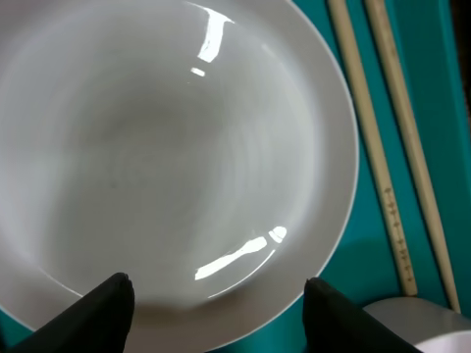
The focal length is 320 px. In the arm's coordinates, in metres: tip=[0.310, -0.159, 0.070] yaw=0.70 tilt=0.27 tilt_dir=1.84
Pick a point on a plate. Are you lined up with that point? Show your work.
Plate: at (138, 140)
Going straight down, the gripper lands at: (202, 210)
Gap right in the picture ≈ -0.032 m
Gap up in the picture ≈ 0.037 m
Picture right, in the arm's axes = (cos(yaw), sin(yaw)) = (cos(0.70), sin(0.70)) = (0.765, 0.644)
Picture up, in the arm's axes = (-sin(yaw), cos(yaw)) = (-0.644, 0.765)
Move = gap right * picture right + gap up * picture up = -0.032 * (0.765, 0.644) + 0.037 * (-0.644, 0.765) = (-0.048, 0.008) m
Goal = tip + move = (0.310, -0.159) + (-0.048, 0.008) = (0.262, -0.151) m
Distance to move = sqrt((-0.048)^2 + 0.008^2) = 0.049 m
Lined up (within 0.02 m)? 0.049 >= 0.02, so no
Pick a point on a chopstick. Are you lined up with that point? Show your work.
Chopstick: at (396, 83)
Going straight down, the gripper lands at: (202, 210)
Gap right in the picture ≈ 0.099 m
Gap up in the picture ≈ 0.066 m
Picture right, in the arm's axes = (cos(yaw), sin(yaw)) = (cos(0.70), sin(0.70)) = (0.765, 0.644)
Picture up, in the arm's axes = (-sin(yaw), cos(yaw)) = (-0.644, 0.765)
Move = gap right * picture right + gap up * picture up = 0.099 * (0.765, 0.644) + 0.066 * (-0.644, 0.765) = (0.033, 0.114) m
Goal = tip + move = (0.310, -0.159) + (0.033, 0.114) = (0.343, -0.045) m
Distance to move = sqrt(0.033^2 + 0.114^2) = 0.119 m
Lined up (within 0.02 m)? 0.119 >= 0.02, so no
